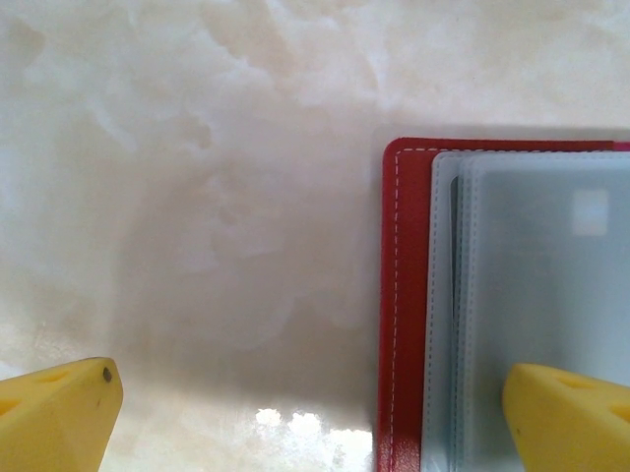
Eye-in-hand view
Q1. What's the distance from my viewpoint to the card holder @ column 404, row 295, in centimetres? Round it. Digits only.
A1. 10

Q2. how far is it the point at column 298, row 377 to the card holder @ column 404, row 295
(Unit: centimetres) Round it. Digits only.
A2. 4

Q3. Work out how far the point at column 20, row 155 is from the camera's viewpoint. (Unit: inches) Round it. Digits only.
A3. 4

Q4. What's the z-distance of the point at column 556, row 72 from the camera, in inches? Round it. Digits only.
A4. 4

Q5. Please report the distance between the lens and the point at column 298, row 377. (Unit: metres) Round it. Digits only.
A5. 0.11

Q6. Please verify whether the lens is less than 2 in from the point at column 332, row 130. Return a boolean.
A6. False

